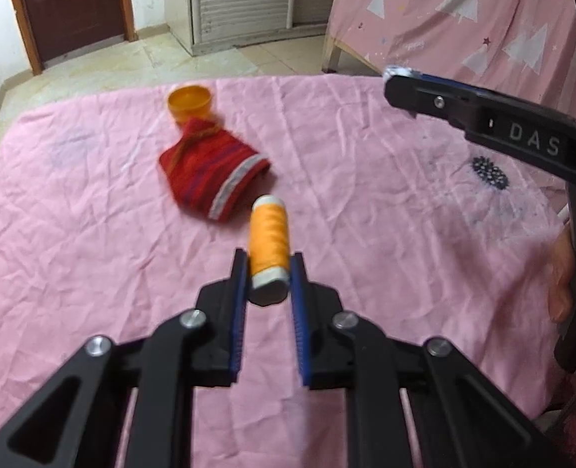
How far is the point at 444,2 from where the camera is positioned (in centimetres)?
93.9

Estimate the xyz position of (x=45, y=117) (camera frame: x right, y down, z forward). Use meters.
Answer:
(-0.253, -0.113, 0.231)

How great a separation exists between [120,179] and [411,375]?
0.226m

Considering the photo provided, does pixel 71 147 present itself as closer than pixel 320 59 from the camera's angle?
Yes

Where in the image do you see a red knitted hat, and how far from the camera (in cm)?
(213, 173), 19.7 cm

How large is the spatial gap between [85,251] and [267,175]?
0.144m

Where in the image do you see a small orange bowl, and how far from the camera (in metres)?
(190, 103), 0.250 metres

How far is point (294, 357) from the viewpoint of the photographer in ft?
0.530

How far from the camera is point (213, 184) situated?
0.195 meters

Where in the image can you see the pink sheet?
[72,254]

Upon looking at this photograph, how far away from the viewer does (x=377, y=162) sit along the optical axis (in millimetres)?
251

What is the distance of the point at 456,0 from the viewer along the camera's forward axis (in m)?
0.895

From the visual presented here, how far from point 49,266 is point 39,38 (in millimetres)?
2466

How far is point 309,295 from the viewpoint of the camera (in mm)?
95

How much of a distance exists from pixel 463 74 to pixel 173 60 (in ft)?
5.602

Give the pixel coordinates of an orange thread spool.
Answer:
(269,249)

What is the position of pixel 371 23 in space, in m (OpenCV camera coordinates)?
(0.453, -1.054, 1.269)

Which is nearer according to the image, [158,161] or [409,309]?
[409,309]

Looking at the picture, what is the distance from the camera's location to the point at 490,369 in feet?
0.526

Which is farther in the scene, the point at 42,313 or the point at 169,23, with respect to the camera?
the point at 169,23

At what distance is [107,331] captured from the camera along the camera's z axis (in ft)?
0.497
